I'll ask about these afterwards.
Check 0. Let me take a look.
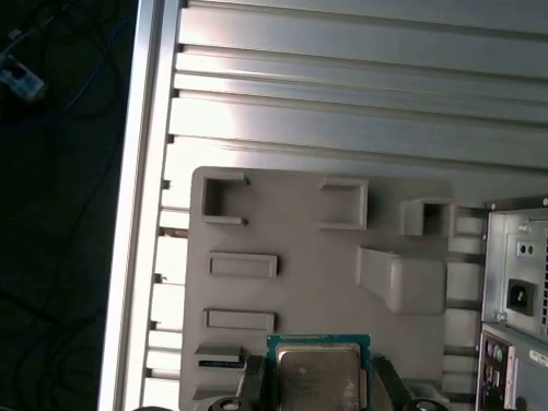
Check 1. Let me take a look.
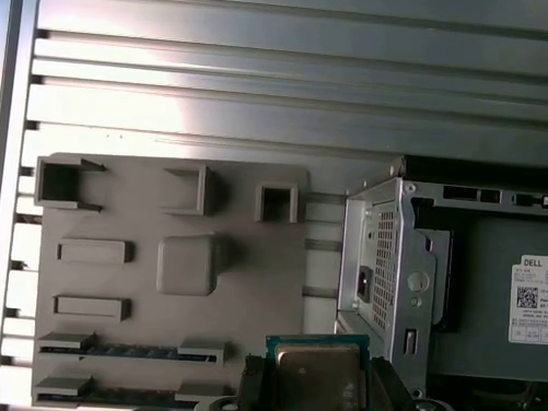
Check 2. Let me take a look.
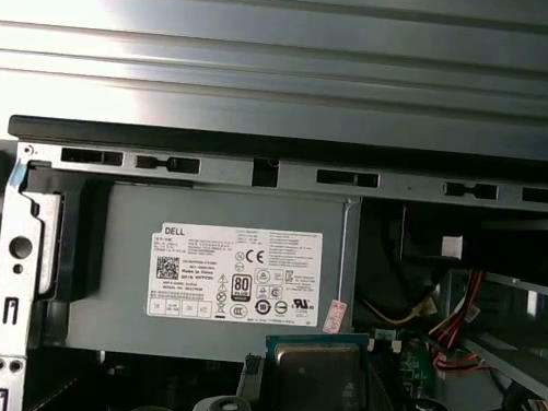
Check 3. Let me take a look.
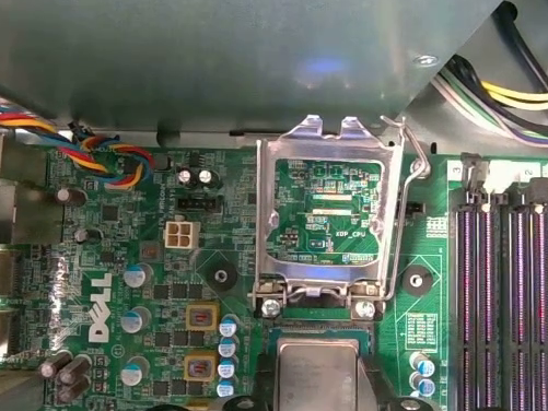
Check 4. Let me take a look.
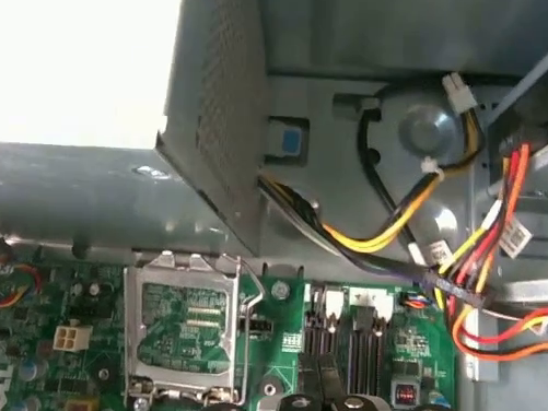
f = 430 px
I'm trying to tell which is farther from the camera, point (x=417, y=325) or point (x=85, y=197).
Point (x=417, y=325)
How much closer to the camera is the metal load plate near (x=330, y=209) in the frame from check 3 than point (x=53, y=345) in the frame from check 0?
104.2 cm
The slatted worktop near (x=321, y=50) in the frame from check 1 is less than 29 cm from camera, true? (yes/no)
No
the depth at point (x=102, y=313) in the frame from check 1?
34.9 cm
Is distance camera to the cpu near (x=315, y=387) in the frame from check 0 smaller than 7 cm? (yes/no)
No
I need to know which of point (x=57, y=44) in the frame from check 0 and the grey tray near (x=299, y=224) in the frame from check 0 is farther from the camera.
Point (x=57, y=44) in the frame from check 0
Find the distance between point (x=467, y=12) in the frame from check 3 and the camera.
7.9 cm
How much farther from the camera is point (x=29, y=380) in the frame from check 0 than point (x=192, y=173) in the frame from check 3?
104.9 cm
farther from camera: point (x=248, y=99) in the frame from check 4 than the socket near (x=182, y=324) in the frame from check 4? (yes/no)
No
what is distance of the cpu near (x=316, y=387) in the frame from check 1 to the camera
15.2 cm
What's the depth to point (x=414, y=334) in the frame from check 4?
19.2 cm
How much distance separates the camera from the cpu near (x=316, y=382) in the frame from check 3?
15.7 cm
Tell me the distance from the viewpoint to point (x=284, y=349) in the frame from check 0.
15.3 cm
